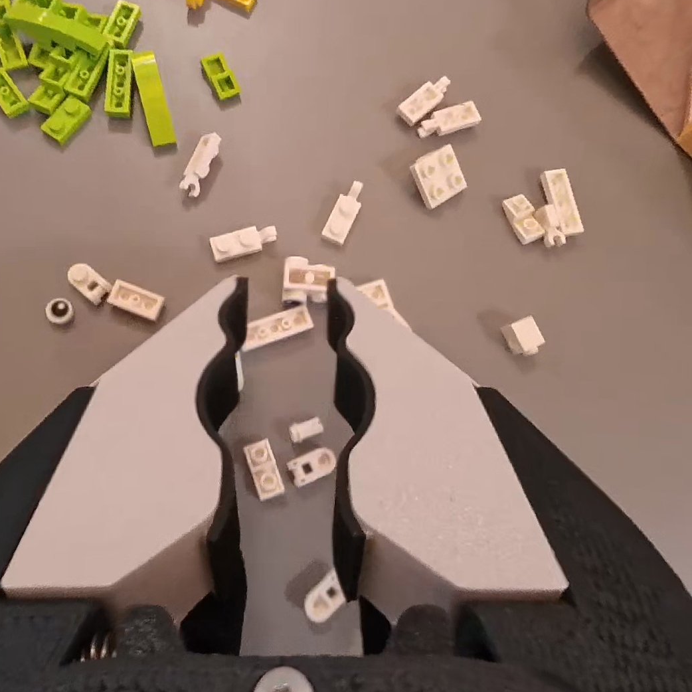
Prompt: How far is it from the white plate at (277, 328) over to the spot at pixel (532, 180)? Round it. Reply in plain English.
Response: A straight line from the white plate at (277, 328) to the spot at pixel (532, 180) would be 11 cm long.

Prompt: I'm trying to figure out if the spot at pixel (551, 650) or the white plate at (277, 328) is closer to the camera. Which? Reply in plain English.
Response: Looking at the spot at pixel (551, 650) and the white plate at (277, 328), what sits nearer the lens is the spot at pixel (551, 650).

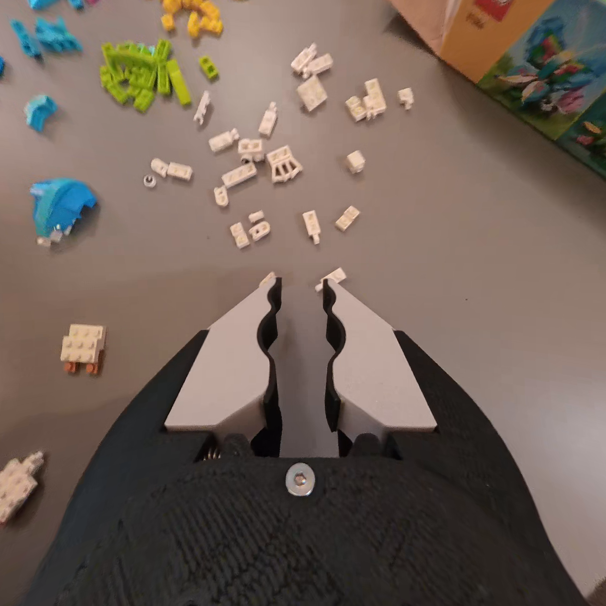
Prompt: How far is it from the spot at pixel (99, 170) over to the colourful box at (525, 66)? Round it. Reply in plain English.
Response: A straight line from the spot at pixel (99, 170) to the colourful box at (525, 66) would be 30 cm long.

